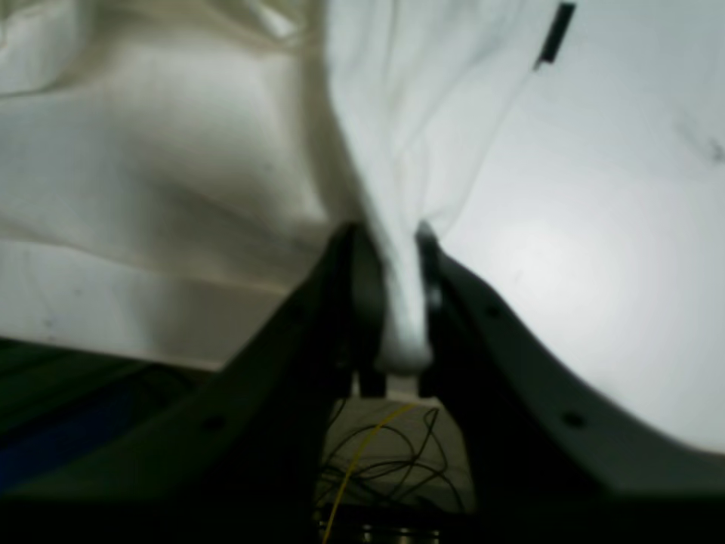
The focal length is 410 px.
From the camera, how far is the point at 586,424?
0.178 ft

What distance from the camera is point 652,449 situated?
0.164 ft

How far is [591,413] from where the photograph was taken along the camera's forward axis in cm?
5.6

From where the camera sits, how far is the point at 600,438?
2.04 inches
